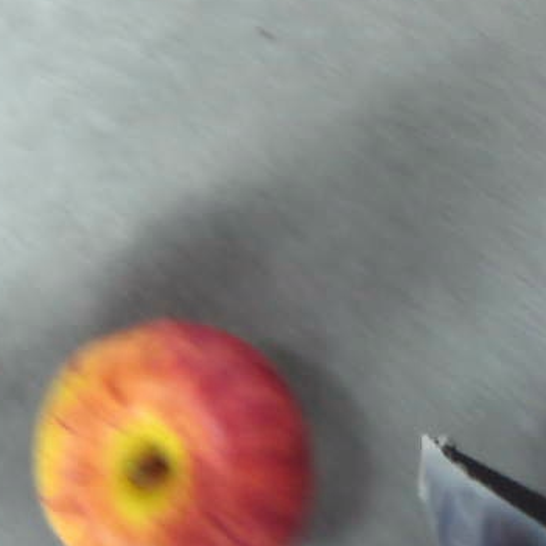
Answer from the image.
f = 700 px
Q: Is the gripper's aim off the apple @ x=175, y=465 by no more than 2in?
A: Yes.
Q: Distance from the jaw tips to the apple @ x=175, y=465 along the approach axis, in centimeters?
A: Approximately 2.7cm.
